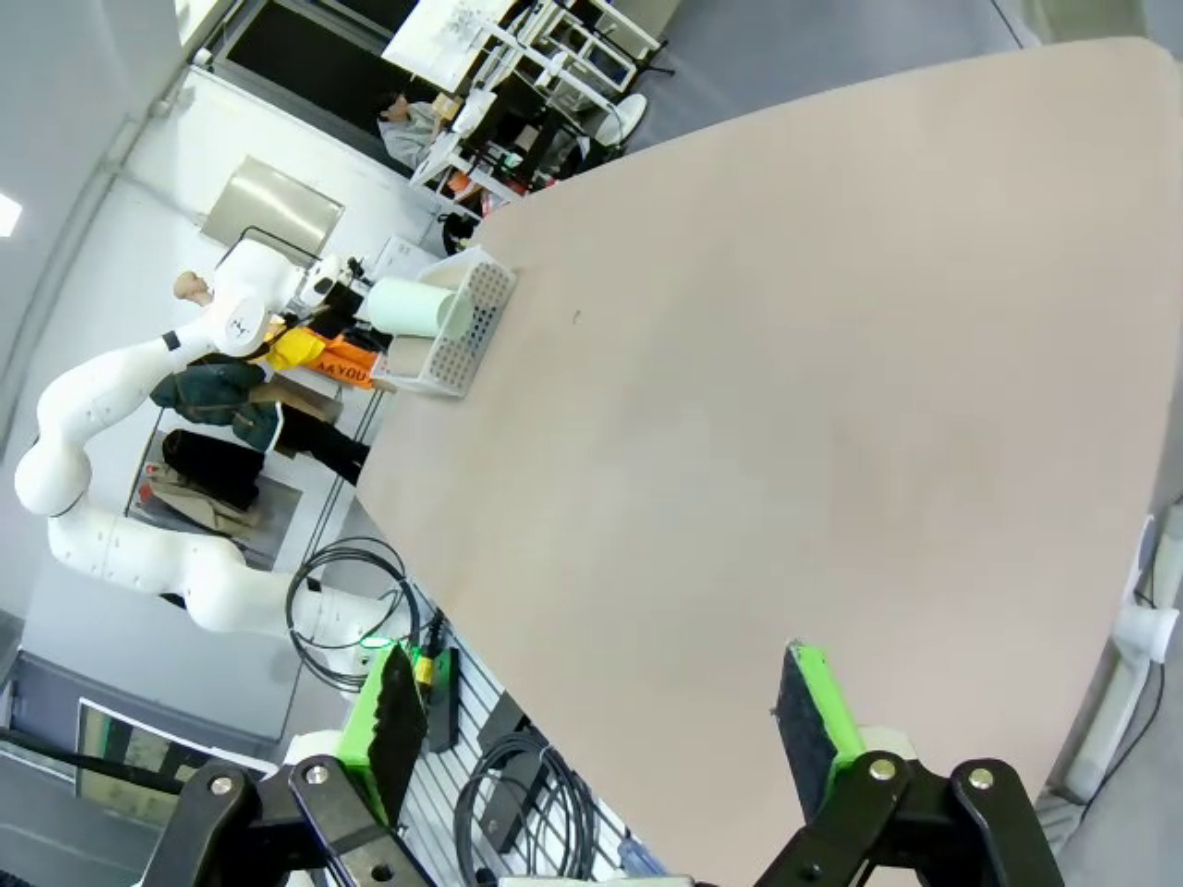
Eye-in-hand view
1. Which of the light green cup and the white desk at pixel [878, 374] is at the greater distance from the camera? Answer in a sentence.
In terms of distance to the camera, between the light green cup and the white desk at pixel [878, 374] the larger belongs to the light green cup.
